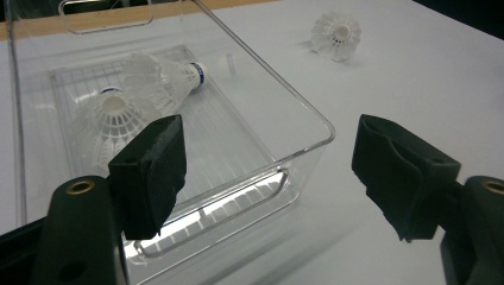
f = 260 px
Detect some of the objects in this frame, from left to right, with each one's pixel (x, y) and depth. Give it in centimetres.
1. white shuttlecock: [111, 119]; 22.9 cm
2. white shuttlecock: [167, 83]; 21.9 cm
3. clear plastic bin: [253, 144]; 24.2 cm
4. white shuttlecock: [334, 36]; 35.0 cm

